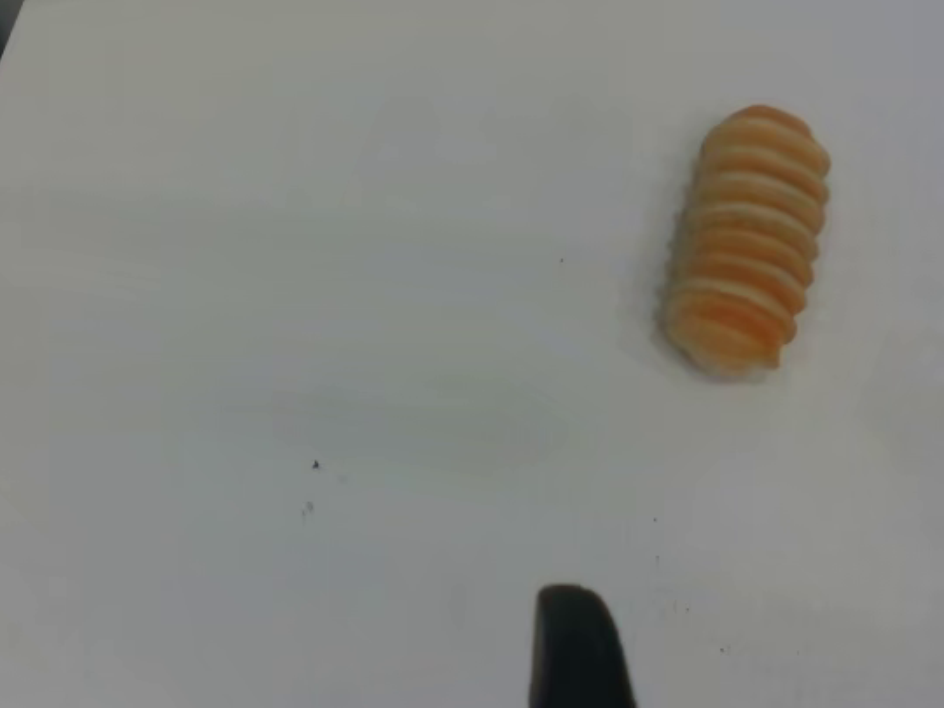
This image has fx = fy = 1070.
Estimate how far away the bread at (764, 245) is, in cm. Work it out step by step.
Physical size ≈ 6.3 cm
Opposite edges: (680, 227), (815, 256)
Size in the image = √((815 − 680)² + (256 − 227)²) = 138 px
Depth = focal length × physical size ÷ size in the image = 1070 × 6.3 ÷ 138 = 48.8 cm
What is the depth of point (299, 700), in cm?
44.8
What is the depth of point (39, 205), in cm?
55.6
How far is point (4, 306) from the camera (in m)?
0.531
